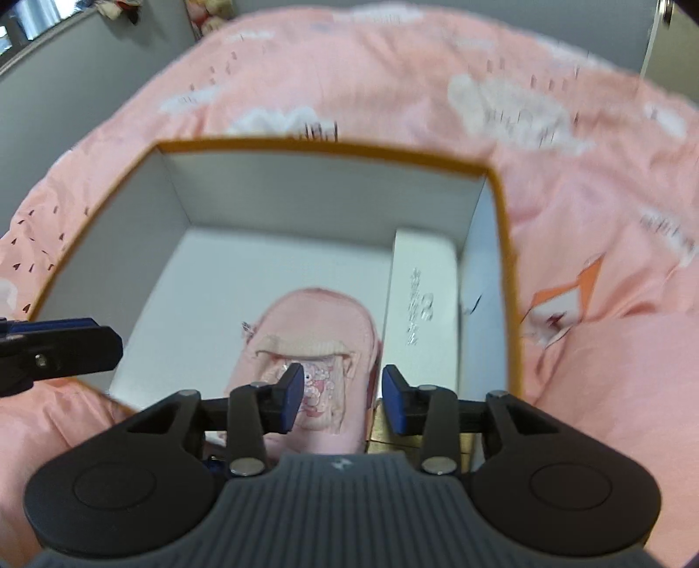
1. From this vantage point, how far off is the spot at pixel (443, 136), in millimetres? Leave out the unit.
300
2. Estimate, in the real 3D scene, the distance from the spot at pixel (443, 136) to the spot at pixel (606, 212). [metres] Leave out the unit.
0.185
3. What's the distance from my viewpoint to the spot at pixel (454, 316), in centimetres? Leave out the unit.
24.3
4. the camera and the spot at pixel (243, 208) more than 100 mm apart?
yes
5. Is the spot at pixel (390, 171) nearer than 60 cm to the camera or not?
yes
